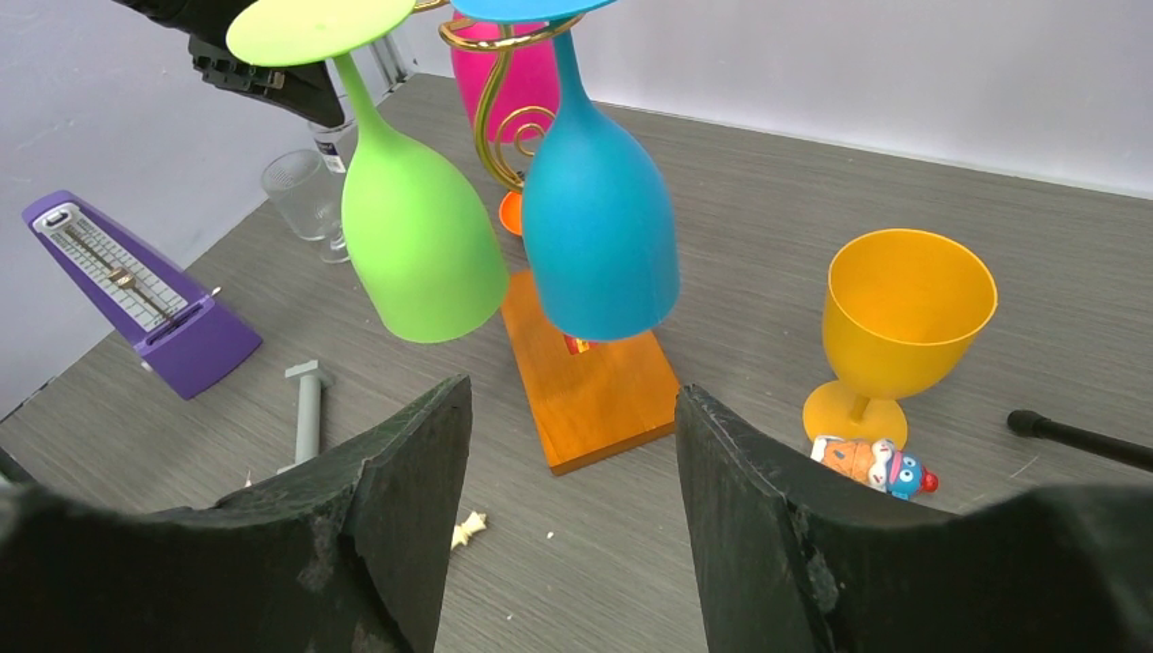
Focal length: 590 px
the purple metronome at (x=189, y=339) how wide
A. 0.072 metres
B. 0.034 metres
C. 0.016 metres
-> A
